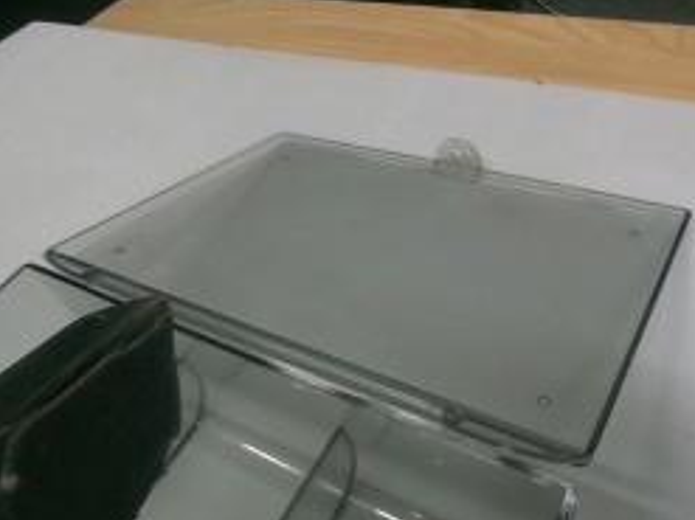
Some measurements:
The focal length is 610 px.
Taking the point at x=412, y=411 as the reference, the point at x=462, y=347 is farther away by 6 cm.
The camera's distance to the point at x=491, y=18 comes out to 37 cm.
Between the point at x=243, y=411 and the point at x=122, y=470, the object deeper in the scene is the point at x=243, y=411.
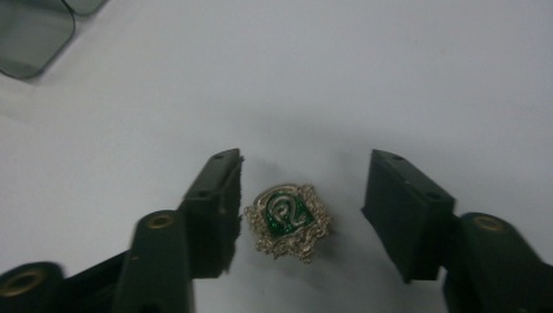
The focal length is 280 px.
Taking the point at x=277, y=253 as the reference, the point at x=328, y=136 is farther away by 3 cm.
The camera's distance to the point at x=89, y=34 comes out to 20 cm.
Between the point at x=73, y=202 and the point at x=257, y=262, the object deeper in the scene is the point at x=73, y=202.
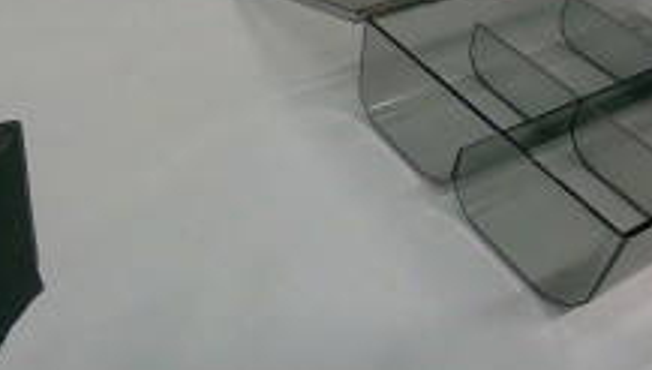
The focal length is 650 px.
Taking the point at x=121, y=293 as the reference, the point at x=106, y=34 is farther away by 9 cm.
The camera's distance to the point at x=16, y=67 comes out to 28 cm.
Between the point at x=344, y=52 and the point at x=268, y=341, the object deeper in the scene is the point at x=344, y=52.
